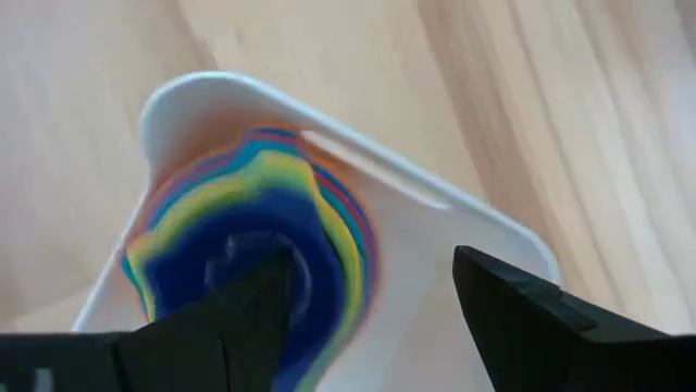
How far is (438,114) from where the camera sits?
0.19 metres

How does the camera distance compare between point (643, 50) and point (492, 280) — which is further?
point (643, 50)

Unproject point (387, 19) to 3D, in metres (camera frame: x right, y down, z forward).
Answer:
(0.021, -0.094, 0.185)

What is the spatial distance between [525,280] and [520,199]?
0.13m

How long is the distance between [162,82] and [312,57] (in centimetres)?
7.6

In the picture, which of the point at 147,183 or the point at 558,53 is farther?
the point at 558,53

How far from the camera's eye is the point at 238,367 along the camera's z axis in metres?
0.07

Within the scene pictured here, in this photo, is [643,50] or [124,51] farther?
[643,50]

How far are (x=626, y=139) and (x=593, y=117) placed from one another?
25 mm

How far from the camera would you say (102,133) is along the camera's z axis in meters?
0.17

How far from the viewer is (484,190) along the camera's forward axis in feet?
0.64

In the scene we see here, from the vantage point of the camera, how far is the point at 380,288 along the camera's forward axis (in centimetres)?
18.7

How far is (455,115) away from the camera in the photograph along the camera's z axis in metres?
0.19

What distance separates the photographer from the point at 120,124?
0.17 metres

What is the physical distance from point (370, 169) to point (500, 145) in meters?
0.07

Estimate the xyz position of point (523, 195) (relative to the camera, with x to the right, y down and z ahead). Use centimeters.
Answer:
(9.8, -0.1, 19.7)

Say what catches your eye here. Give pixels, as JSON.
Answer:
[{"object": "measuring cups", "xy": [318, 253]}]

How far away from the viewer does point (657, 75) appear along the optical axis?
0.667 ft
